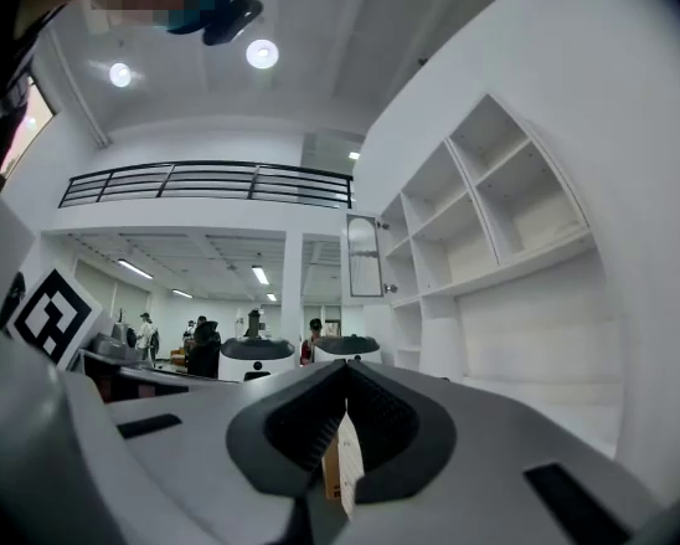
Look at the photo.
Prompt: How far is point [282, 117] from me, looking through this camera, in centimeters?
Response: 296.1 centimeters

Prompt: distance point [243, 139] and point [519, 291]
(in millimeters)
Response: 4539 millimeters

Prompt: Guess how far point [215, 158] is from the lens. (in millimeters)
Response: 2813 millimeters

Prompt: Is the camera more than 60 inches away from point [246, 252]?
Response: Yes

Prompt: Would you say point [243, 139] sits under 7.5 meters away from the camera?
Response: Yes

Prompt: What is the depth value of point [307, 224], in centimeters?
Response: 242.1 centimeters

